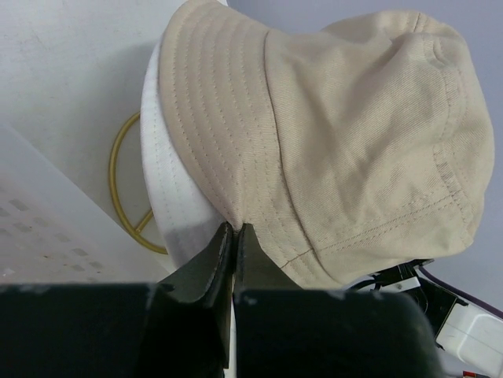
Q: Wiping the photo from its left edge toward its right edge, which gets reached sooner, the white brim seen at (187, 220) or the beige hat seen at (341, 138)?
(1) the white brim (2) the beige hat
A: (1)
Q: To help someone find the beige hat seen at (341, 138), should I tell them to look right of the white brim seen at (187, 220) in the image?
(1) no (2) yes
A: (2)
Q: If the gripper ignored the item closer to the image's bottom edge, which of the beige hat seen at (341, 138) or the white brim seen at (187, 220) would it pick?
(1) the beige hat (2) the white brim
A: (1)
